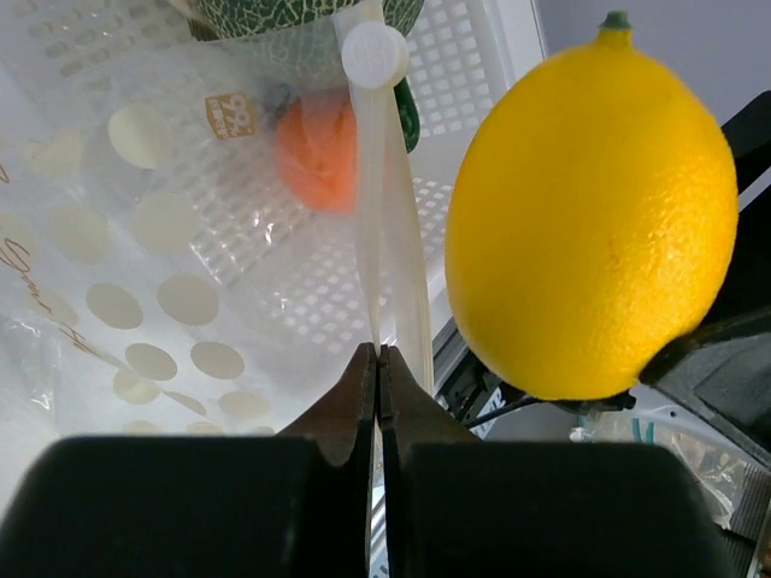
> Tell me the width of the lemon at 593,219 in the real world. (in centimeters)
7.0 cm wide.
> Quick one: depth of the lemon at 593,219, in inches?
3.6 in.
